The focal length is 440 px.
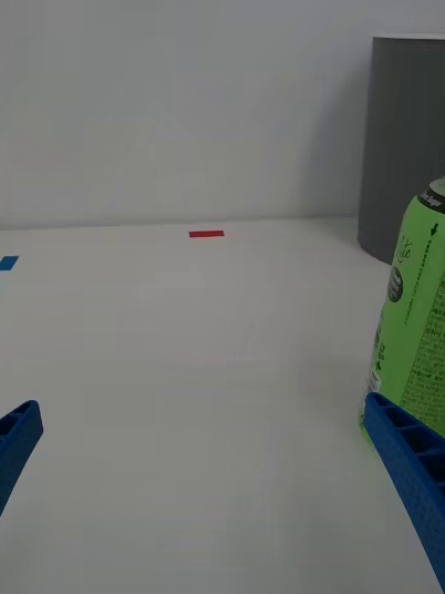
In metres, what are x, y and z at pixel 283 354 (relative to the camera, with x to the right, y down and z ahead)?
(0.051, 0.047, 0.365)

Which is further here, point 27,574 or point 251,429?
point 251,429

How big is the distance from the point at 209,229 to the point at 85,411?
33.1cm

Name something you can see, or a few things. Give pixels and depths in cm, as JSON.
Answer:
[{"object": "PET bottle", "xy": [434, 317], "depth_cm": 21.8}]

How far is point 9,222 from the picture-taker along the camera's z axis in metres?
0.57

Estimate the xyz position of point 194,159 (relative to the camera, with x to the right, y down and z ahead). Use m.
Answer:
(-0.036, -0.176, 0.551)

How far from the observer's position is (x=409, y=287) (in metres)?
0.22

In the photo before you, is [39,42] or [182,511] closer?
[182,511]

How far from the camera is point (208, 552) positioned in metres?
0.22

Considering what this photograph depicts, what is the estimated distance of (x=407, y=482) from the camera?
107 millimetres

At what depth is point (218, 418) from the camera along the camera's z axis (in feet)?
0.99

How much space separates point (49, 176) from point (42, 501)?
1.382 feet

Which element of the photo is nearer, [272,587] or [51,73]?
[272,587]

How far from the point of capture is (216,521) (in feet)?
0.77

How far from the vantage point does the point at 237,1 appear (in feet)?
1.52

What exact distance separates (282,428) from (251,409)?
26mm

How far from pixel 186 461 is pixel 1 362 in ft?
0.60

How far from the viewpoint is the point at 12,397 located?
31.7 cm
